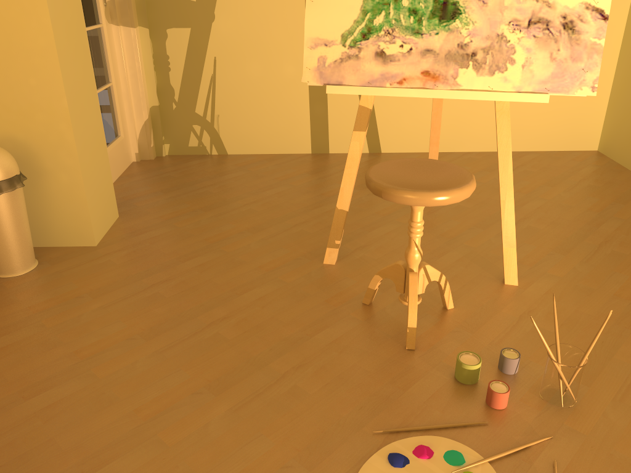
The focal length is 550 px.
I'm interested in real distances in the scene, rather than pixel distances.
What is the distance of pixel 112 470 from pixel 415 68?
162cm

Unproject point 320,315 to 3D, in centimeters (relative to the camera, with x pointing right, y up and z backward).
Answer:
(2, -29, -199)

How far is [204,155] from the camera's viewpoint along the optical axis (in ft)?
12.3

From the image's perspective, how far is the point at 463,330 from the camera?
1.90 m

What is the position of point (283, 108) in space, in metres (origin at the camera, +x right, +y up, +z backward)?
(-0.22, 0.85, -3.65)

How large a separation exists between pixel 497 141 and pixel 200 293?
4.19ft

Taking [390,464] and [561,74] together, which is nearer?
[390,464]

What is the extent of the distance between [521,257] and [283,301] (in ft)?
3.53

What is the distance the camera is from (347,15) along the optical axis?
203 cm

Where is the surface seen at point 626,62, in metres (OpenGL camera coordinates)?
(1.97, 1.10, -3.46)

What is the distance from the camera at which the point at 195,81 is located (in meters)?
3.56

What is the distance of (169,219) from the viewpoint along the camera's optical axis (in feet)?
9.13

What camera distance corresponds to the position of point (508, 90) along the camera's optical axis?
6.38 feet

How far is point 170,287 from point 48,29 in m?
1.10

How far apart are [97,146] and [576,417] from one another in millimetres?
2219

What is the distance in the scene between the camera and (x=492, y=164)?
3.54m

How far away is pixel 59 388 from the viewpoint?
165 cm

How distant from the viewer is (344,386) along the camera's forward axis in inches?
65.0

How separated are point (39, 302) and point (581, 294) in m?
2.08

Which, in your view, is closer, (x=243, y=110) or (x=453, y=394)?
(x=453, y=394)

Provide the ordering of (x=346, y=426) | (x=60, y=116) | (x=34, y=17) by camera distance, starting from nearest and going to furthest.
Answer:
(x=346, y=426)
(x=34, y=17)
(x=60, y=116)

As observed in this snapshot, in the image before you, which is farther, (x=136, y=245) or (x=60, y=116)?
(x=136, y=245)

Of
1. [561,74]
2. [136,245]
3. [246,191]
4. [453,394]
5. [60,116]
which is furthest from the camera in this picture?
[246,191]
